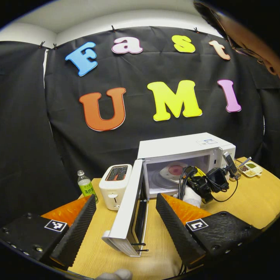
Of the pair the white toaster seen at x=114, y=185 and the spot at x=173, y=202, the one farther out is the white toaster seen at x=114, y=185.
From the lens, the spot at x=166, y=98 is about 756 mm away.
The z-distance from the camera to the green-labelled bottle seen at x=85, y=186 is 444 mm.
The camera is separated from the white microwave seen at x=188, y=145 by 489 mm.
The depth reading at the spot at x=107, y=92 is 716 mm.
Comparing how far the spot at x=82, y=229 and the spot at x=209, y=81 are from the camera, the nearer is the spot at x=82, y=229.
